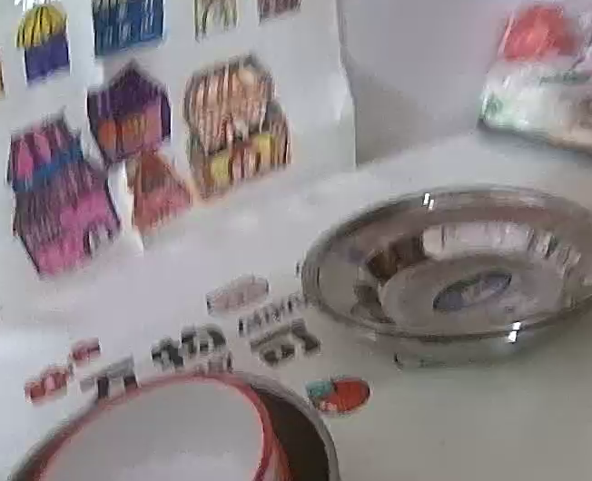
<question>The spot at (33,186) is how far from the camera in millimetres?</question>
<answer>471 mm</answer>
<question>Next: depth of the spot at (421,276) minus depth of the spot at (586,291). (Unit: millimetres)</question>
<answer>78 mm</answer>
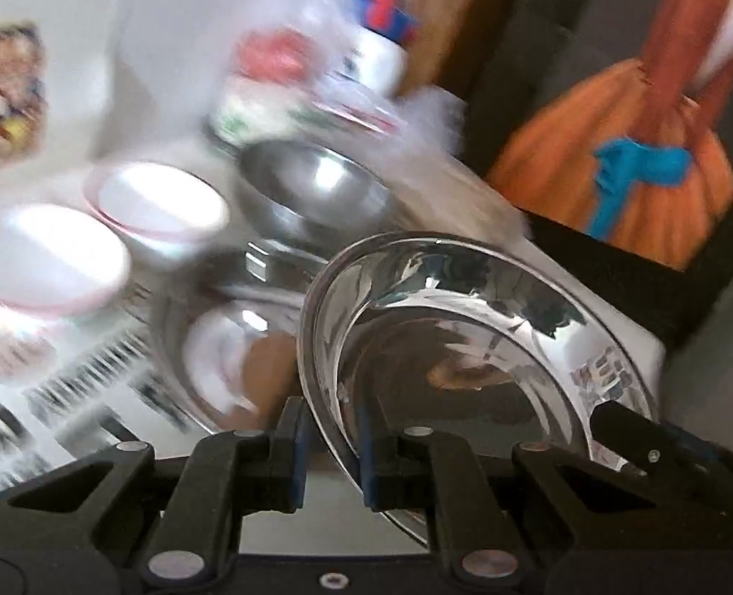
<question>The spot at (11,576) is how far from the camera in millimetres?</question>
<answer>48 mm</answer>
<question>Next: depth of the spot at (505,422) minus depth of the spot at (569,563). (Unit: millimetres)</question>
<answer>146 mm</answer>
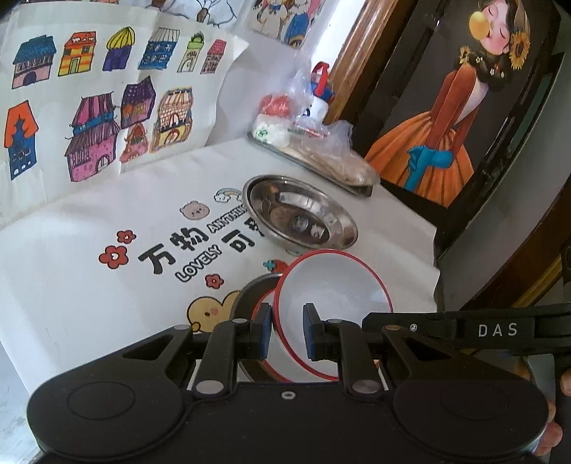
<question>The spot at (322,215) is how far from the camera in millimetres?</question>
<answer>411 mm</answer>
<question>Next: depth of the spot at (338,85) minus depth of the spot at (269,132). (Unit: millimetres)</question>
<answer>90 mm</answer>
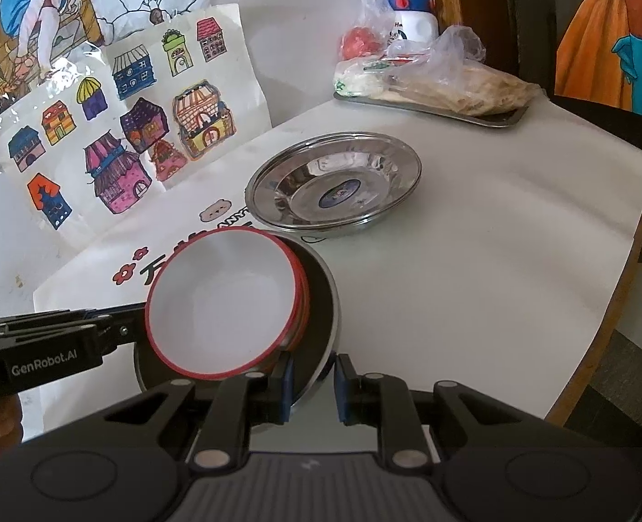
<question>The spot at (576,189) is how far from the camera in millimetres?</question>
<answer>264 mm</answer>
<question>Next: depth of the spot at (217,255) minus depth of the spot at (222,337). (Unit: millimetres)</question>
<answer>25 mm</answer>
